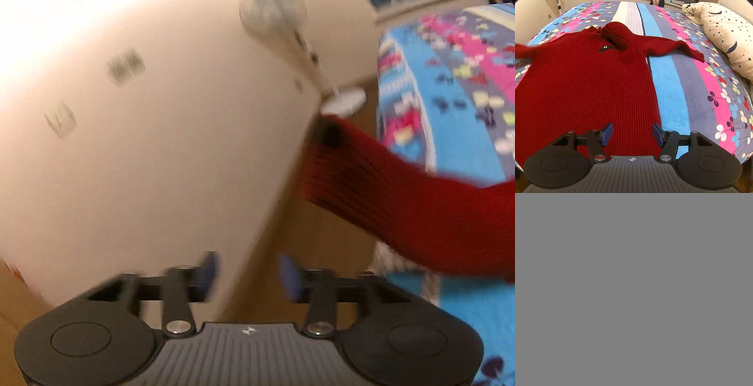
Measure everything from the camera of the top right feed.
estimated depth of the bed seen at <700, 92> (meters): 0.340
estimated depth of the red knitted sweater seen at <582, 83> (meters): 0.281
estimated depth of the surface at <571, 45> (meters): 0.362
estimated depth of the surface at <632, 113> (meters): 0.254
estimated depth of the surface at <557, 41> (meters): 0.380
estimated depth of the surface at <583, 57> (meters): 0.337
